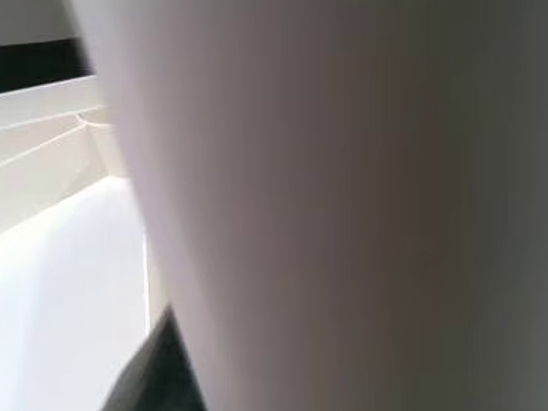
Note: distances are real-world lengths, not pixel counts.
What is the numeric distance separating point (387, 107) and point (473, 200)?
1.0cm

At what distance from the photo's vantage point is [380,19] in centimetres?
3.8

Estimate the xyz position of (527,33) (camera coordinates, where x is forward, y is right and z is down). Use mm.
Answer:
(38, 17, -12)

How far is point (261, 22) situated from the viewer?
41 mm

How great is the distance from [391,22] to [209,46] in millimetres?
13

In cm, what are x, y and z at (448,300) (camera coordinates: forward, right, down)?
(4.9, 1.5, 0.8)

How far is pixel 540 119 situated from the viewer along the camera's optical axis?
0.041 m

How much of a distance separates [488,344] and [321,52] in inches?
1.21

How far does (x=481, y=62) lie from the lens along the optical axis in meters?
0.039

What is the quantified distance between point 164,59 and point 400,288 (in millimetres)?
27

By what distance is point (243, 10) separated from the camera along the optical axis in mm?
41

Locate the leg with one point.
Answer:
[396, 184]

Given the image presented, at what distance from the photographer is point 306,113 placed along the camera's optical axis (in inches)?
1.69

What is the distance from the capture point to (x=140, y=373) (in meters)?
0.065

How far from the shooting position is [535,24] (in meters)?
0.038
